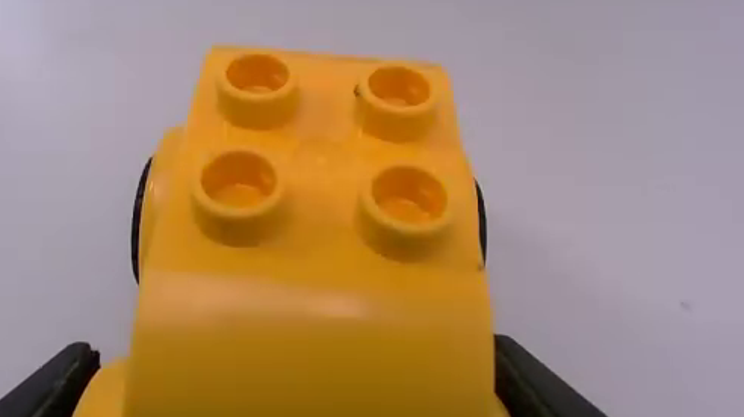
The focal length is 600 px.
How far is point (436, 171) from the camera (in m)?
0.065
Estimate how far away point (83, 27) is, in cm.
18.2
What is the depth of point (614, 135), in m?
0.148
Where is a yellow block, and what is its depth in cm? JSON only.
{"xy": [309, 370], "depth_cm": 5.7}
